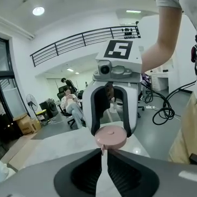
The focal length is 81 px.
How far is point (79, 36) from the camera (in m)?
3.249
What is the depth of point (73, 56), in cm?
349.7
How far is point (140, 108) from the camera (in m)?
2.157
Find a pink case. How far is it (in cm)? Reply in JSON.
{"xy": [110, 135], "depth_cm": 11.8}
